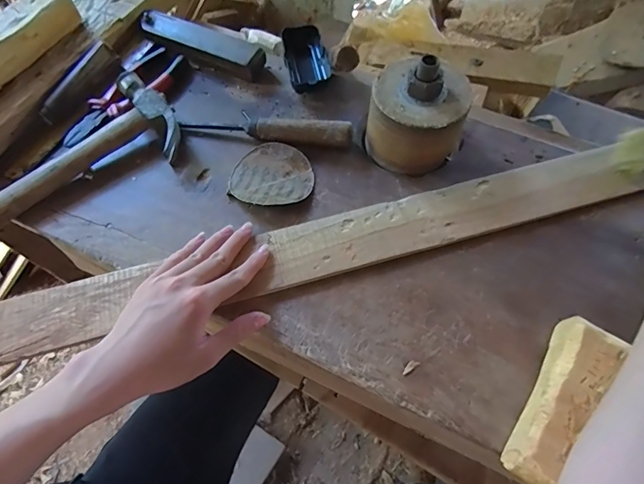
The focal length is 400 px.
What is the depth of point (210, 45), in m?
0.518
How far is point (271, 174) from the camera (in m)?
0.444
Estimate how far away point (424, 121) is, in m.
0.383
